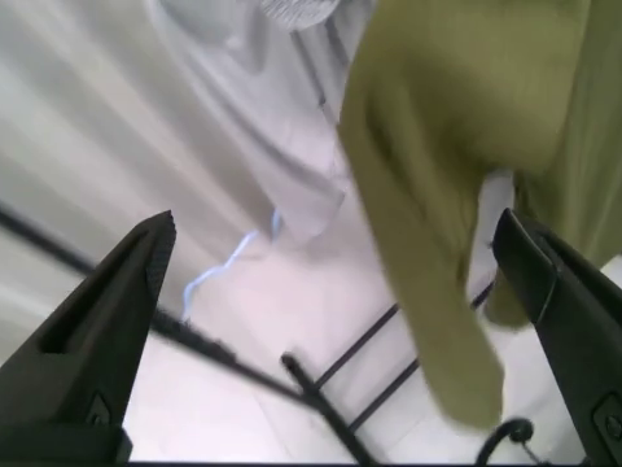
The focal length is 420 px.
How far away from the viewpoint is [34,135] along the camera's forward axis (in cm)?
91.6

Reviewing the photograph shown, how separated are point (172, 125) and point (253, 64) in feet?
2.051

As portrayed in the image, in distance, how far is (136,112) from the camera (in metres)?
1.017

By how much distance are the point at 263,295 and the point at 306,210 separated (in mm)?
649

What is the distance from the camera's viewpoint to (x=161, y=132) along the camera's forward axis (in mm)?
1081

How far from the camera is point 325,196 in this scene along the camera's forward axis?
0.728 meters

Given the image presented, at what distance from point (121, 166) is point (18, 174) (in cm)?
22.6

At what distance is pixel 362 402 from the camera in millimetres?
1055

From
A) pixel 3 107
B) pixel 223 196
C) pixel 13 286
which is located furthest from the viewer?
pixel 223 196

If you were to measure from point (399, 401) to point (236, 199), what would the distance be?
74.8 centimetres

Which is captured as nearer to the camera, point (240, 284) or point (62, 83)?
point (62, 83)

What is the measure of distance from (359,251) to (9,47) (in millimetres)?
987

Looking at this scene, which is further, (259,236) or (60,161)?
(259,236)

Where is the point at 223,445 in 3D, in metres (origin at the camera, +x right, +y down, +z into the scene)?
(-0.238, 0.579, 1.132)

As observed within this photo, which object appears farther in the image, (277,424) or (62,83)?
(277,424)

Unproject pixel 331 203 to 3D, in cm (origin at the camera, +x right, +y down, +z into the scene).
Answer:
(3.6, -5.3, 74.8)

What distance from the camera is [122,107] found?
0.991m

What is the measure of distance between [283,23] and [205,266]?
112.9 centimetres

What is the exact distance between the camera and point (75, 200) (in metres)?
1.055

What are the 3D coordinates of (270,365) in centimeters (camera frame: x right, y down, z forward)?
(-11.7, 38.1, 120.7)

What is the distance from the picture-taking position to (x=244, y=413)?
116.1cm

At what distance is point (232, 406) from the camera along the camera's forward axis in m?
1.184

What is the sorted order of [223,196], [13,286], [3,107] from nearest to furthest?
1. [3,107]
2. [13,286]
3. [223,196]
